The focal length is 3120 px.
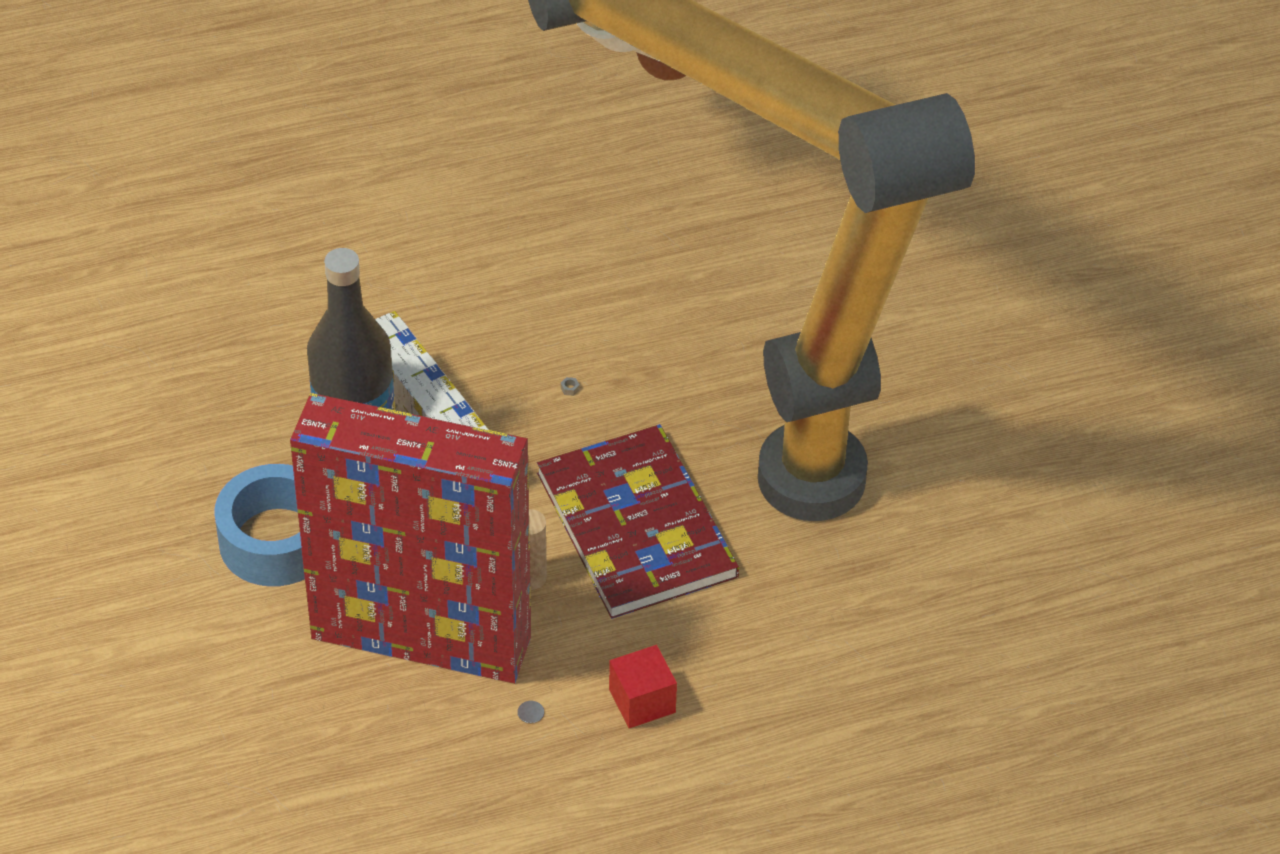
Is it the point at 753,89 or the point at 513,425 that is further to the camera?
the point at 513,425

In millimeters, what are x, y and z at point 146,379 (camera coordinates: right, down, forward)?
(-480, -46, 3034)

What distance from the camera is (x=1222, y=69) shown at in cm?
334.4

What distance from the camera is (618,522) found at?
2.907 metres

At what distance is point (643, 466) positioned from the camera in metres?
2.951

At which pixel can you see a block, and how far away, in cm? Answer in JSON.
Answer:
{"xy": [642, 686], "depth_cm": 275.1}

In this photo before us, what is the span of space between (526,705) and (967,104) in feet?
2.959

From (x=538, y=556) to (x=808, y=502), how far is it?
26.3 cm

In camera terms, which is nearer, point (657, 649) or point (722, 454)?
point (657, 649)

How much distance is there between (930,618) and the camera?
286.2 centimetres

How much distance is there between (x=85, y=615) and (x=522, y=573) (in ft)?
1.388

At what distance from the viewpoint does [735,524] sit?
2.929 m

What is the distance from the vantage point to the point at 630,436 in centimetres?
297.5

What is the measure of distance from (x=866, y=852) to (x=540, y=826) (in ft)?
0.930

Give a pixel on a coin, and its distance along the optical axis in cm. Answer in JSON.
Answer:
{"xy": [530, 712], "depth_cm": 278.4}

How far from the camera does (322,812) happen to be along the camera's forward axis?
271.5 cm

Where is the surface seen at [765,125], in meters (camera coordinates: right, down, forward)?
(0.132, -0.317, 3.276)

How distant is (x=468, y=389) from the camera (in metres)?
3.032

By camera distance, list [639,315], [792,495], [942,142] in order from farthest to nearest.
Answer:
[639,315] → [792,495] → [942,142]
